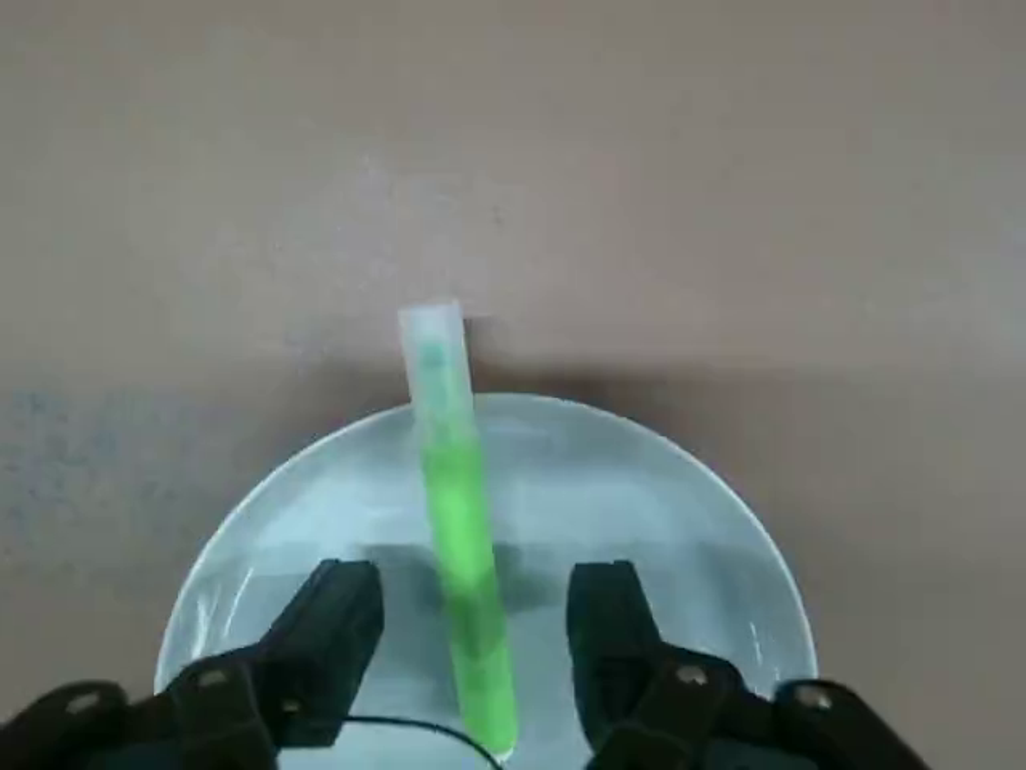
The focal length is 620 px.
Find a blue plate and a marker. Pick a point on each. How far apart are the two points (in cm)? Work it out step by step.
Blue plate: pixel (675, 499), depth ≈ 18.1 cm
Marker: pixel (456, 512), depth ≈ 16.2 cm
Gap across the image ≈ 6.2 cm
Depth gap = 18.1 - 16.2 = 1.9 cm
Total distance = √(gap across the image² + depth gap²) = √(6.2² + 1.9²) = 6.5 cm
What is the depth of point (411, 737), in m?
0.183
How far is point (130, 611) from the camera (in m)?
0.183
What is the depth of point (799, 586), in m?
0.198
